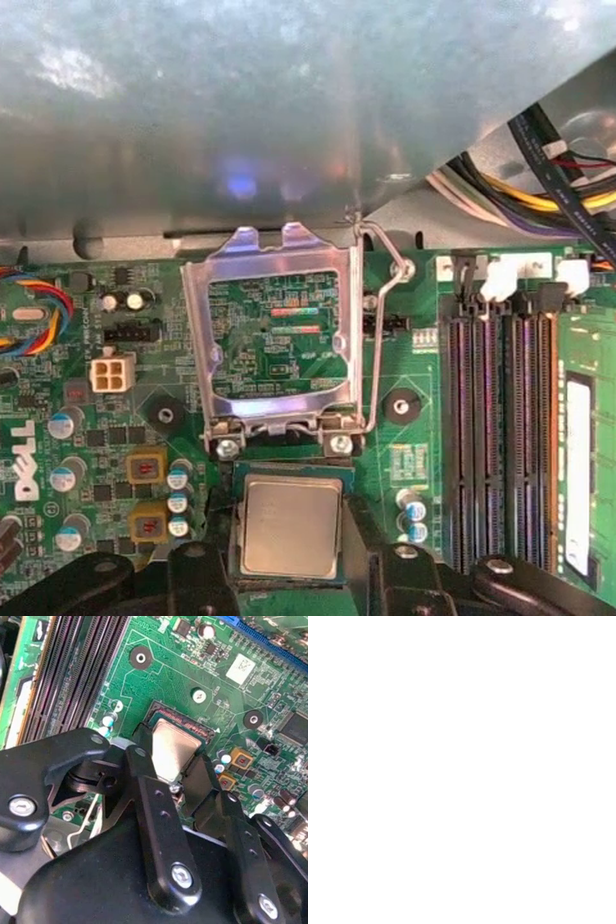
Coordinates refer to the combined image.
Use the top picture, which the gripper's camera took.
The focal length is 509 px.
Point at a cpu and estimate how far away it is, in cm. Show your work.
Position in the image: (289, 520)
Endpoints: (289, 576), (293, 477)
Size in pixels = √((293 − 289)² + (576 − 477)²) = 99 px
Real size ≈ 3.2 cm
Depth = focal length × real size ÷ size in pixels = 509 × 3.2 ÷ 99 = 16.5 cm
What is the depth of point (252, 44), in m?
0.040
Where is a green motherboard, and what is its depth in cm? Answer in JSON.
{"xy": [44, 425], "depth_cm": 16.4}
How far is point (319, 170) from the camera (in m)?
0.085
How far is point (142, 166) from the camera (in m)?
0.077
